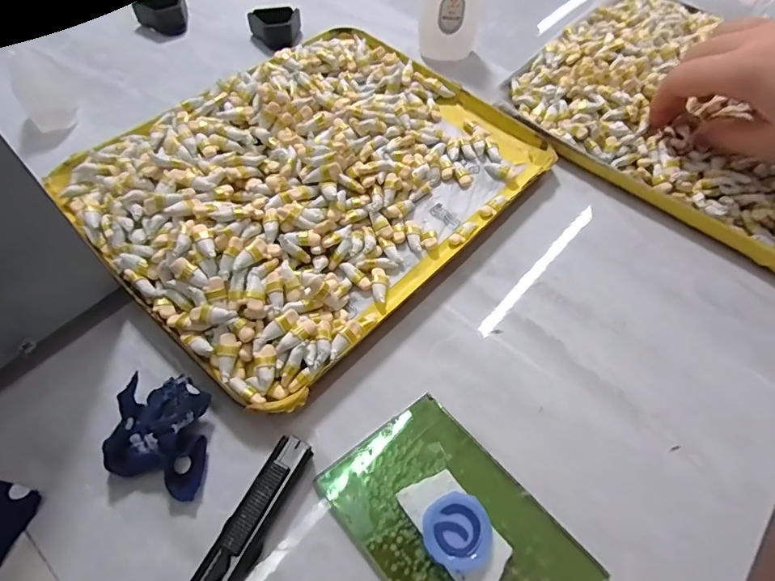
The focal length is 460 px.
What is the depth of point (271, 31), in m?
0.35
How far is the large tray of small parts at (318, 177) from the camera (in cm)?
27.5
